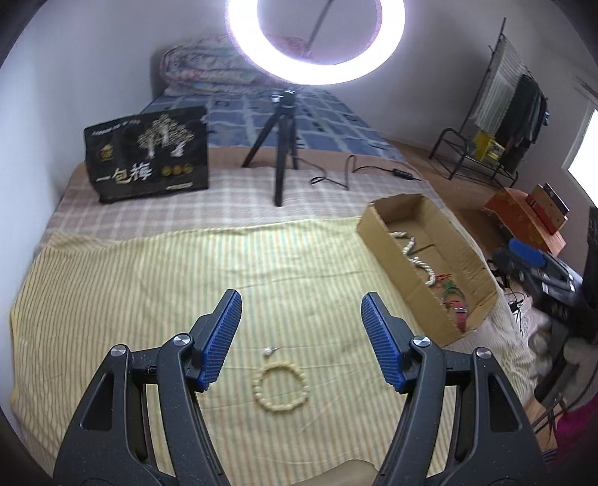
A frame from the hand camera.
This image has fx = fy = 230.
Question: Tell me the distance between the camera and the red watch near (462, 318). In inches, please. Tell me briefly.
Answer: About 9.3 inches.

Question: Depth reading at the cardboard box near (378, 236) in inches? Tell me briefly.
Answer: About 13.4 inches.

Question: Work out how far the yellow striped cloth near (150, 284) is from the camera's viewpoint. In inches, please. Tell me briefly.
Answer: Depth: 9.7 inches.

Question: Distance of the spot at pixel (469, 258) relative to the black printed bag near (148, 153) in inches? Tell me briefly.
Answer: Around 23.7 inches.

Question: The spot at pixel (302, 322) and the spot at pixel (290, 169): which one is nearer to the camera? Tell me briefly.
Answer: Closer: the spot at pixel (302, 322)

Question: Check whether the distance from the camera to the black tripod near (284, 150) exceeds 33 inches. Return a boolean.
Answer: False

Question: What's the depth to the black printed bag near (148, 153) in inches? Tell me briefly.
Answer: Roughly 12.0 inches.

